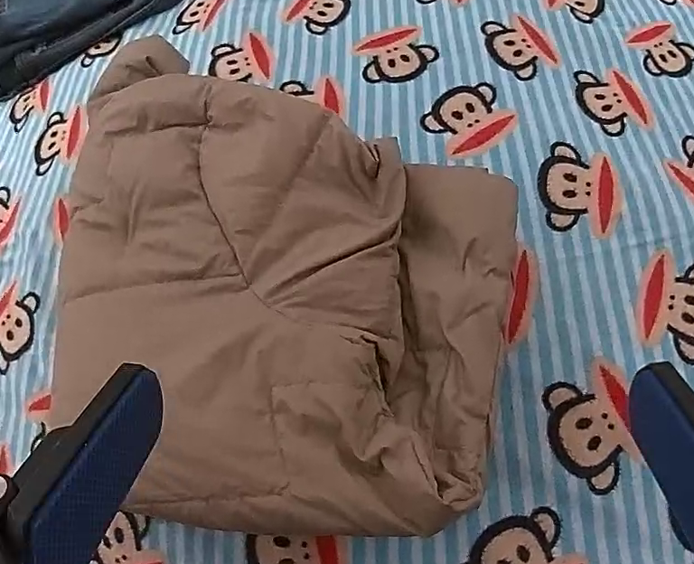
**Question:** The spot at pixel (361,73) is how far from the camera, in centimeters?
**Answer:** 50 centimeters, roughly.

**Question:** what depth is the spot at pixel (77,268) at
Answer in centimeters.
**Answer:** I'd say 33 centimeters.

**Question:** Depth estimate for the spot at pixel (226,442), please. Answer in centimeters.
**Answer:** Maybe 26 centimeters.

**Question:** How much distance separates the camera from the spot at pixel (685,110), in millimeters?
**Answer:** Estimated at 428 millimeters.

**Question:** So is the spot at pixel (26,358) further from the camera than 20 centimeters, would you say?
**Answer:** yep

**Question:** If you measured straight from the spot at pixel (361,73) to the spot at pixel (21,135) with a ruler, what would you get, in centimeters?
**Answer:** ~40 centimeters

